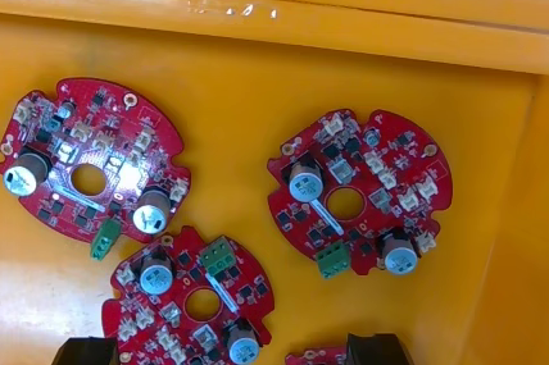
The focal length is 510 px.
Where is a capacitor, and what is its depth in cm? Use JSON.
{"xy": [25, 173], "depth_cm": 23.0}
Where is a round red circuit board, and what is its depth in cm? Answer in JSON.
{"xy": [396, 173], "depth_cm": 24.9}
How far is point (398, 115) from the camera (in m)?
0.241
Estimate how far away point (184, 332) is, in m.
0.268
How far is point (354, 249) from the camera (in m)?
0.266
